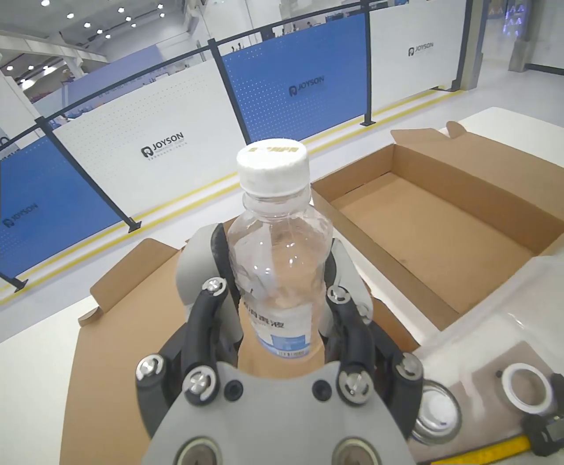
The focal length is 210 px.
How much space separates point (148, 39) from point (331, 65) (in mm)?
2200

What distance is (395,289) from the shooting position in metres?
0.305

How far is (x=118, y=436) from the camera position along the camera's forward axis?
0.224 meters

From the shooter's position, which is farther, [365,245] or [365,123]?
[365,123]

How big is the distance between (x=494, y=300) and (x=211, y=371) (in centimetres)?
36.5

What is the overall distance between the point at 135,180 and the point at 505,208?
8.173ft

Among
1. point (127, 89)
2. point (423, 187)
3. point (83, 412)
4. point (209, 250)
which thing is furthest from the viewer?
point (127, 89)

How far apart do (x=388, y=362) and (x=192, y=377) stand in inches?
2.59

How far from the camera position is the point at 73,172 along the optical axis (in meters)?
1.760

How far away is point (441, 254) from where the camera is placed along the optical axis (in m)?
0.319

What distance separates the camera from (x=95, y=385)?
11.50 inches

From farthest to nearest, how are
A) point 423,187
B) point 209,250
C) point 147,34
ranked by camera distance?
point 147,34, point 423,187, point 209,250

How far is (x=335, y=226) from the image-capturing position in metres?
0.399

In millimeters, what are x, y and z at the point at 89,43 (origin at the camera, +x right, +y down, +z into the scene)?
(-2224, -2329, 2198)

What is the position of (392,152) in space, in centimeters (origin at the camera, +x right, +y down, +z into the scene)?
(25.1, -19.3, 45.0)

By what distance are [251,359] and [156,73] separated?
2385 millimetres

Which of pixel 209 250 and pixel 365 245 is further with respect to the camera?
pixel 365 245

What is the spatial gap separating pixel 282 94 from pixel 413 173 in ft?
6.690

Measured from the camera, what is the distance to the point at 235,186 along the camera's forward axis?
2.185 meters

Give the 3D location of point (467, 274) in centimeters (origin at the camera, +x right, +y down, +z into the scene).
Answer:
(27.2, 4.9, 28.9)

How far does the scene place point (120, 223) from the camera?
87.61 inches

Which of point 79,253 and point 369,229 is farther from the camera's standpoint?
point 79,253

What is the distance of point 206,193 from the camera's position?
2.234 m
